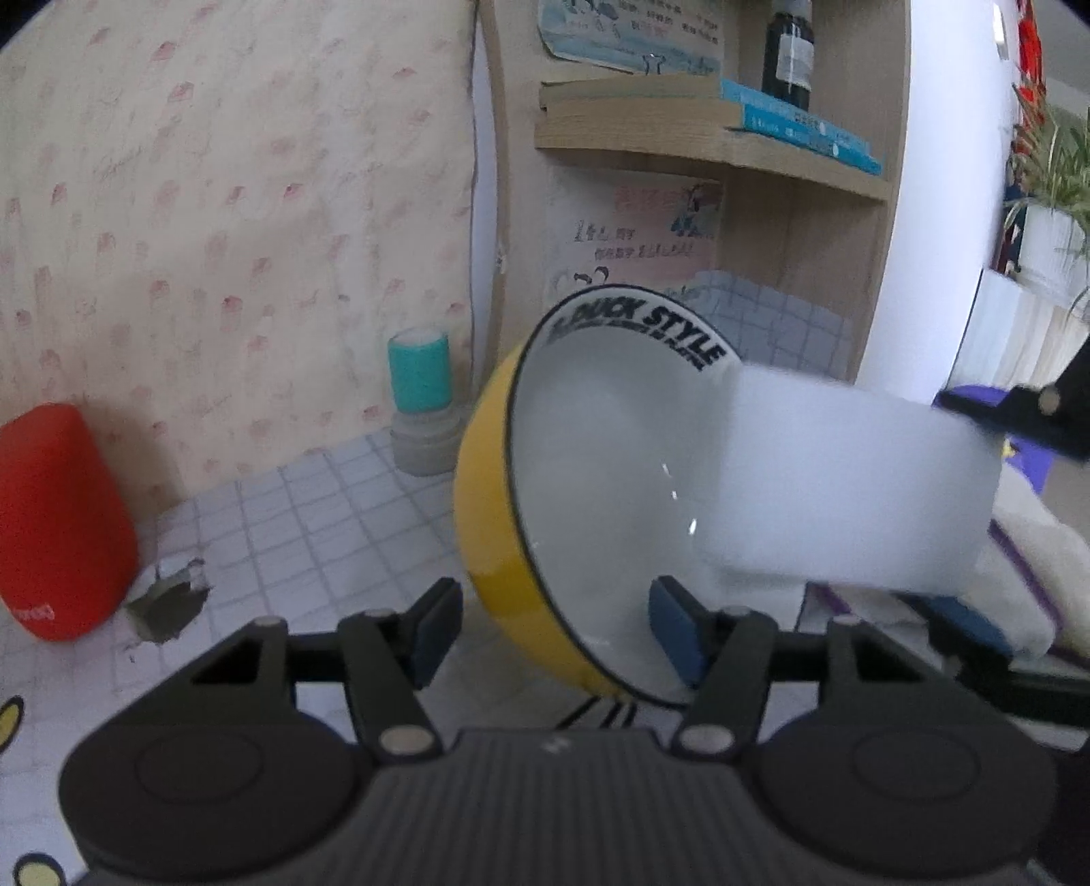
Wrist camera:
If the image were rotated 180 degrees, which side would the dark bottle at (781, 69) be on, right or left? left
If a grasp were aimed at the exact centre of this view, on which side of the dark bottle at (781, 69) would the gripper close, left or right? left
